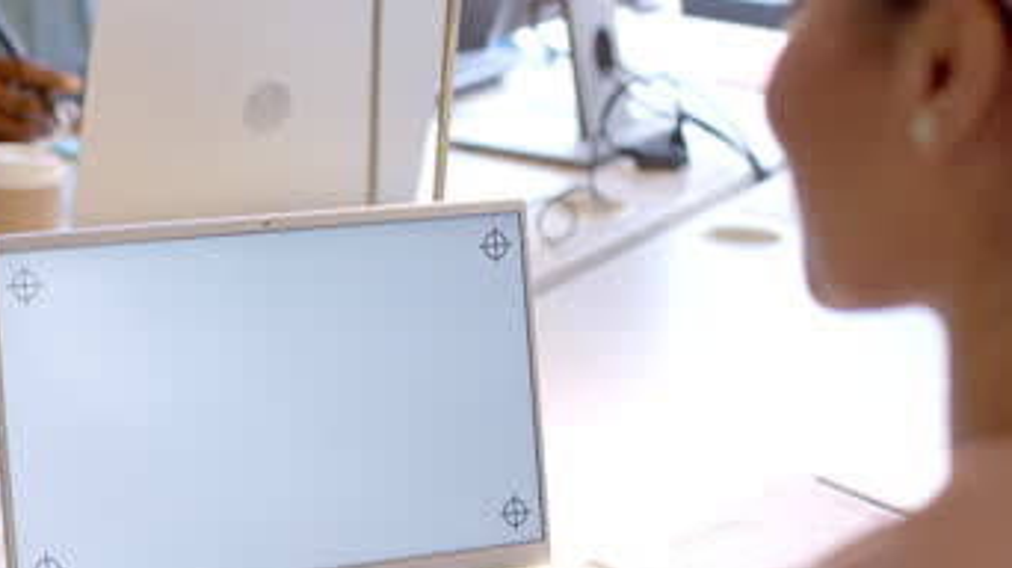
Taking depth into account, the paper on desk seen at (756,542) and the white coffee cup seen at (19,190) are 0.75 m apart.
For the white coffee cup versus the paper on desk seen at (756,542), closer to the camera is the paper on desk.
